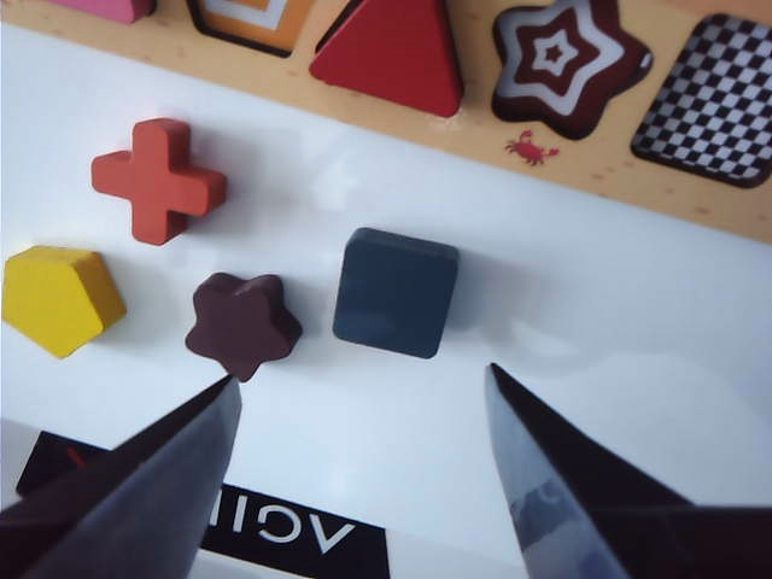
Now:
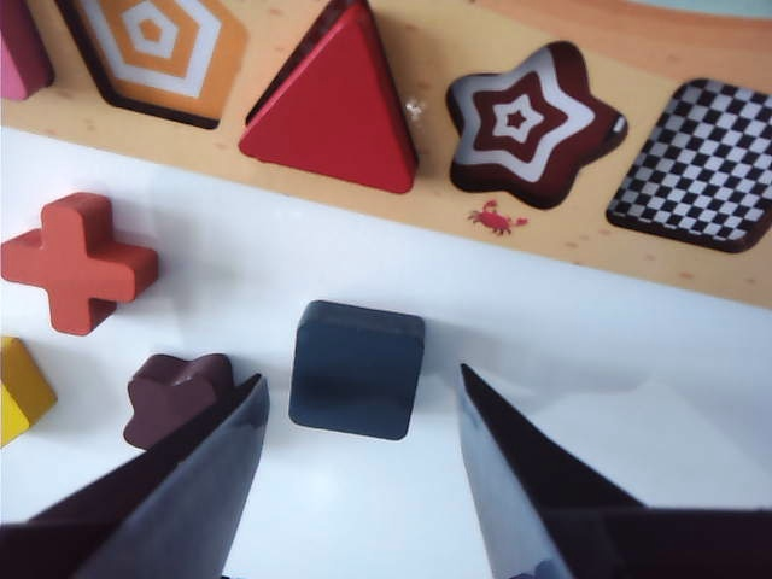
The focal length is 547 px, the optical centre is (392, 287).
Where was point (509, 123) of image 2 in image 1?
[547, 57]
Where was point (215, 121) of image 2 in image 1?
[288, 51]
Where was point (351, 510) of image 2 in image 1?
[381, 433]
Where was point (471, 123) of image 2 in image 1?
[513, 56]
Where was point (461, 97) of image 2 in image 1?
[505, 30]
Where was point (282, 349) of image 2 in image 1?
[330, 271]
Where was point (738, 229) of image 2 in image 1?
[752, 167]
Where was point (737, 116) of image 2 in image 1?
[753, 53]
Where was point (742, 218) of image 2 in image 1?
[755, 156]
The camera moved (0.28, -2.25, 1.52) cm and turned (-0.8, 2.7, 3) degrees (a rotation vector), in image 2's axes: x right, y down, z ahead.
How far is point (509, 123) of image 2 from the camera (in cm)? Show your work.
In image 1: (547, 57)
Lens distortion: small
Without the rotation = (547, 57) rotated by (0.8, -2.7, -3) degrees = (508, 44)
Disparity in y = 44 − 123 = -79 px
Pixels from centre = 44 − 287 = -243 px
Depth = (focal length × move down − pixels from centre × move ahead) / disparity = (547 × (-2.25) − (-243) × 1.52) / (-79) = (-1230.75 − (-369.36)) / (-79) = -861.39 / (-79) = 10.9 cm
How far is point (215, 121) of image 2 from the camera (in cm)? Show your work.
In image 1: (288, 51)
Lens distortion: small
Without the rotation = (288, 51) rotated by (0.8, -2.7, -3) degrees = (248, 46)
Disparity in y = 46 − 121 = -75 px
Pixels from centre = 46 − 287 = -241 px
Depth = (focal length × move down − pixels from centre × move ahead) / disparity = (547 × (-2.25) − (-241) × 1.52) / (-75) = (-1230.75 − (-366.32)) / (-75) = -864.43 / (-75) = 11.5 cm
